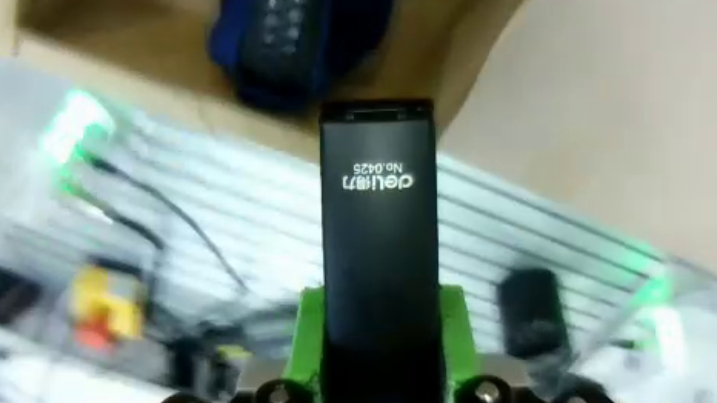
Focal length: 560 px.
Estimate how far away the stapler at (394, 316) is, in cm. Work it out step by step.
True size: about 2.8 cm
Opposite edges: (325, 316), (439, 316)
Size in pixels = 439 - 325 = 114 px
Depth = focal length * true size / size in pixels = 560 * 2.8 / 114 = 13.8 cm
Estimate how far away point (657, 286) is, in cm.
60.3
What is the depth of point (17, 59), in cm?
19.9
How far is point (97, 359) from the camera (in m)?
0.642
